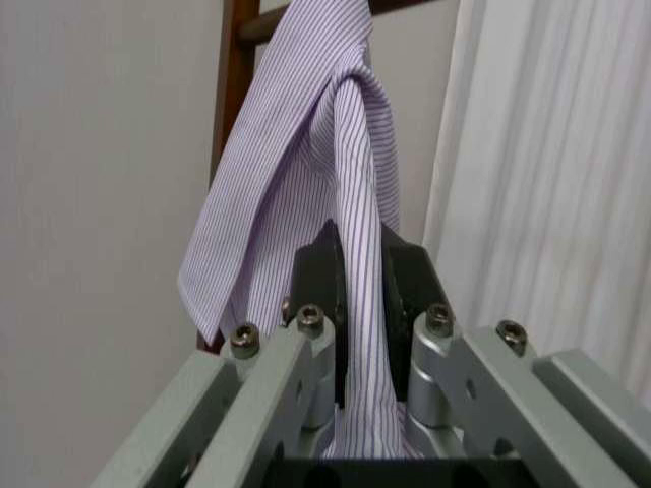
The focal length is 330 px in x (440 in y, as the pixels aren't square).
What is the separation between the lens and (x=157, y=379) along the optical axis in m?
0.49
